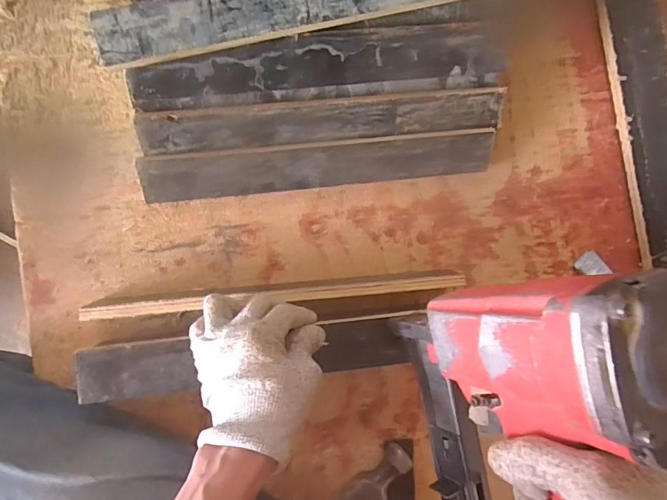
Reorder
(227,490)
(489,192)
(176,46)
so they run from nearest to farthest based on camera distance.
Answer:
(227,490) < (176,46) < (489,192)

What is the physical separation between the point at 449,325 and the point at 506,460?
0.087 m

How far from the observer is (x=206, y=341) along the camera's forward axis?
0.375m

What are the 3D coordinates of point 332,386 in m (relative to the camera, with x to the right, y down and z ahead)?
(-0.001, 0.148, 0.481)

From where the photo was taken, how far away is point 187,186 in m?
0.459

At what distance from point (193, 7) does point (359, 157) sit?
0.204 m

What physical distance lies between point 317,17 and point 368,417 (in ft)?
1.326

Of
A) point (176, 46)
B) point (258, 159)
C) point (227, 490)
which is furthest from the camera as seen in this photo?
point (258, 159)

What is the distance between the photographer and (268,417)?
338 millimetres

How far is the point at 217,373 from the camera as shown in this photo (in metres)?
0.361

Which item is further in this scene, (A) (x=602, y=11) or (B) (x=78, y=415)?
(A) (x=602, y=11)

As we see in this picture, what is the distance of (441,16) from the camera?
0.425 metres

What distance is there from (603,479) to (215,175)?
40.0cm

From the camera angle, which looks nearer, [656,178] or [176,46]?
[176,46]

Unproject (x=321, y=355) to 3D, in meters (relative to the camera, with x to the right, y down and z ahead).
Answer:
(-0.011, 0.099, 0.413)

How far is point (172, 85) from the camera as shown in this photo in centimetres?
41.5

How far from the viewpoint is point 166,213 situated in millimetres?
470

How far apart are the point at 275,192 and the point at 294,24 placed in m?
0.164

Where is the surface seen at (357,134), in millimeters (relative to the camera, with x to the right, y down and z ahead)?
(25, -121, 462)

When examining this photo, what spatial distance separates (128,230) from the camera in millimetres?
465

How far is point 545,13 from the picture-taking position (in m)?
0.511

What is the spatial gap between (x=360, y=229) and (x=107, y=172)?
276 mm

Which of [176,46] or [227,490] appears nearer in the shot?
[227,490]
